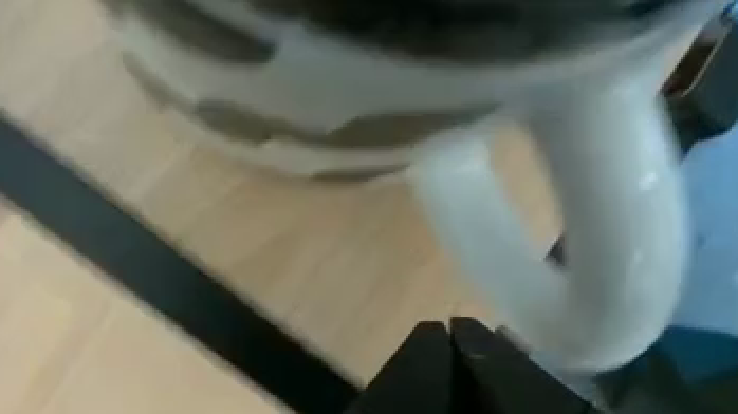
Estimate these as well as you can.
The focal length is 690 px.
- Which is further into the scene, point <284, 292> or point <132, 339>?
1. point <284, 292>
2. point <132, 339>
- 2.
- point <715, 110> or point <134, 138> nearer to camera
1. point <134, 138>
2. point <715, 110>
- 1.
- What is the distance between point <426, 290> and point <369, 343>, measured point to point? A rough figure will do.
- 2 cm.
